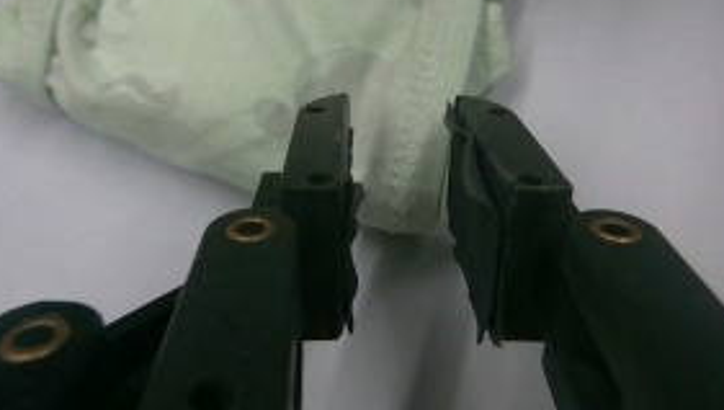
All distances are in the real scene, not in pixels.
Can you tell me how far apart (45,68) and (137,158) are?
28 mm

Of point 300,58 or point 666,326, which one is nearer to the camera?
point 666,326

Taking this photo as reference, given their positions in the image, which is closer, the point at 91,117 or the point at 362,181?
the point at 362,181

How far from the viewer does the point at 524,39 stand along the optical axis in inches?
5.27

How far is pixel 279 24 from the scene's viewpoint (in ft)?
0.355

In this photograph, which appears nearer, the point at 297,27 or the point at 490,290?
the point at 490,290

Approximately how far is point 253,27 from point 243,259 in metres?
0.060

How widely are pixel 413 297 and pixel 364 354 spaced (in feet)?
0.047

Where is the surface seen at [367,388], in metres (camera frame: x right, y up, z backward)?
(0.001, -0.034, -0.107)

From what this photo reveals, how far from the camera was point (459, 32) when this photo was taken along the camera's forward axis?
102 millimetres

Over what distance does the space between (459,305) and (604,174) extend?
42mm

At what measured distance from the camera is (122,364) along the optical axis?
0.207 ft

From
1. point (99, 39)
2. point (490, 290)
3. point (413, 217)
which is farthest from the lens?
point (99, 39)

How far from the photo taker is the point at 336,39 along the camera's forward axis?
108mm

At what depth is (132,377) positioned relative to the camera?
0.064 m

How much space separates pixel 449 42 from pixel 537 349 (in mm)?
59

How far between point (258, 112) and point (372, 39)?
0.026 meters

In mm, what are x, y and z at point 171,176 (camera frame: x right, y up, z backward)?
(-44, 7, -129)

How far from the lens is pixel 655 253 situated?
65 mm

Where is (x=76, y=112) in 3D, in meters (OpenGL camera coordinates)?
(-0.064, 0.021, -0.123)

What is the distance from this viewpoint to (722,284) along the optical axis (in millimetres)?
106

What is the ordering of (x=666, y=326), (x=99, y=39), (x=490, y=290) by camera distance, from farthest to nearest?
(x=99, y=39), (x=490, y=290), (x=666, y=326)

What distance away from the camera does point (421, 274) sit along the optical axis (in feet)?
0.373
